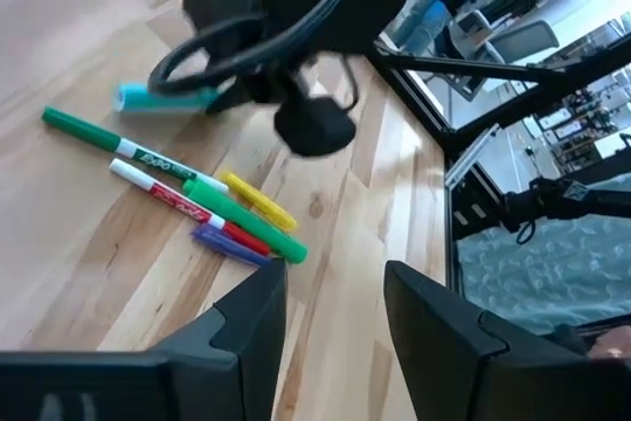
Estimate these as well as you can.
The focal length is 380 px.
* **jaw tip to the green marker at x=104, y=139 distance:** 224 millimeters
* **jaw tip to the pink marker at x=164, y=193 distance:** 207 millimeters
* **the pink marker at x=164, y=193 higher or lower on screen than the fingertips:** higher
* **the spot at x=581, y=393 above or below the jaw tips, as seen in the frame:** below
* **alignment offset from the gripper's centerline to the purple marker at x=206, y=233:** 89 millimeters left, 57 millimeters down
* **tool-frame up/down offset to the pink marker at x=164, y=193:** 25 millimeters down
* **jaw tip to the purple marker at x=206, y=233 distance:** 199 millimeters
